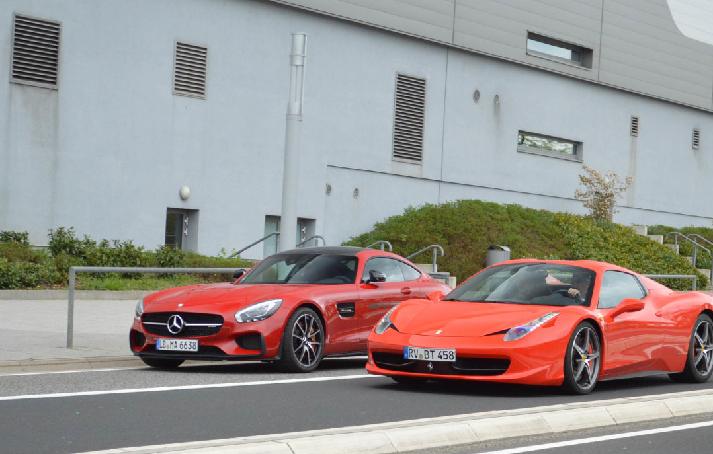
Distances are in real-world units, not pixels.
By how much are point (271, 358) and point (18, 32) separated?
43.5ft

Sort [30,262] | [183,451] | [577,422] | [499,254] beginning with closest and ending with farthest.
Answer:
[183,451] → [577,422] → [30,262] → [499,254]

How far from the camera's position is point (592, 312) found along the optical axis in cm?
953

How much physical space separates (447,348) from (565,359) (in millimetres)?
1087

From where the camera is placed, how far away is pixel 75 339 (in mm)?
12729

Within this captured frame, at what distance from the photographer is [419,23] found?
93.2ft

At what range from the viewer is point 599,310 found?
9.67 metres

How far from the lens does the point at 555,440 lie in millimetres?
7068

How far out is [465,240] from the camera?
1027 inches

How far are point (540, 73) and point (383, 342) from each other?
2446 cm

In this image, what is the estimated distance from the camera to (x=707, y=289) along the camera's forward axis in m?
28.9

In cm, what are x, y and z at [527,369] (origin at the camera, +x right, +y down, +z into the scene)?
(152, 127, 886)

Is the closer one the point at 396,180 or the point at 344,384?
the point at 344,384

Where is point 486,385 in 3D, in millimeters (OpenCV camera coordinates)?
(1310, 1600, 10041)

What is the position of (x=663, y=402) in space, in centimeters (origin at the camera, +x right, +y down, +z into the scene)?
(257, 147, 832)

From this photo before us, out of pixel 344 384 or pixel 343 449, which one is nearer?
pixel 343 449

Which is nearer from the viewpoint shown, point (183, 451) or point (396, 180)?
point (183, 451)

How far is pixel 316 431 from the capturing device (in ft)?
21.4

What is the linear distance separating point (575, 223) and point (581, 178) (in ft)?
10.6

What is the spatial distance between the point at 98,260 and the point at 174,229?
12.4 ft

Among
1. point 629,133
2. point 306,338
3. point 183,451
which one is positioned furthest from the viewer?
point 629,133

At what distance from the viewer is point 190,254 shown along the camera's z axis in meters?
22.5

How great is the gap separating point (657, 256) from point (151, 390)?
23751 millimetres
